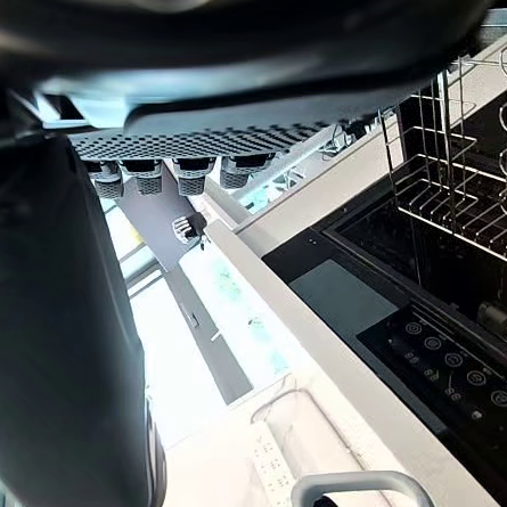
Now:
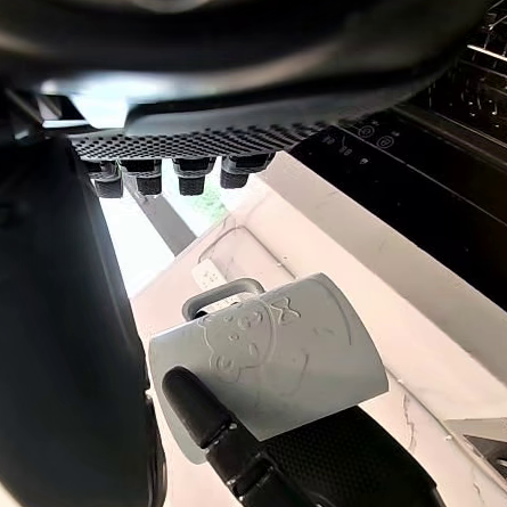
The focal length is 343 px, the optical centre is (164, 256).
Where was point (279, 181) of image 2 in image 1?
[383, 426]
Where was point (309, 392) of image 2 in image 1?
out of view
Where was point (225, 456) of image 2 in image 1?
out of view
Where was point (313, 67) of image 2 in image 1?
on the gripper
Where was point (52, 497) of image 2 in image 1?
on the gripper
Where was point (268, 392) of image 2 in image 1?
out of view
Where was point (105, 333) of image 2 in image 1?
on the gripper
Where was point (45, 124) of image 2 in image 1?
on the gripper
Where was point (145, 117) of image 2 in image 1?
on the gripper
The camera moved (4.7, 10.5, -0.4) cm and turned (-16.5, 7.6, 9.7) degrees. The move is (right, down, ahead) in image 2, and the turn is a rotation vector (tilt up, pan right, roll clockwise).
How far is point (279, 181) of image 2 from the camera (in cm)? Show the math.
In image 1: (383, 426)
Lens distortion: small
Corrected for the turn = (383, 426) rotated by (16.5, -7.6, -9.7) degrees = (324, 280)
Disparity in y = 280 - 181 = 99 px
Pixels from centre = 280 - 256 = 24 px
Depth = (focal length * move down - pixels from centre * move ahead) / disparity = (343 * 10.5 - 24 * (-0.4)) / 99 = (3601.5 - (-9.6)) / 99 = 3611.1 / 99 = 36.5 cm
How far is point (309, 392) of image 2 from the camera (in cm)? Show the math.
In image 1: out of view, so can't triangulate
Estimated depth ≈ 16.8 cm
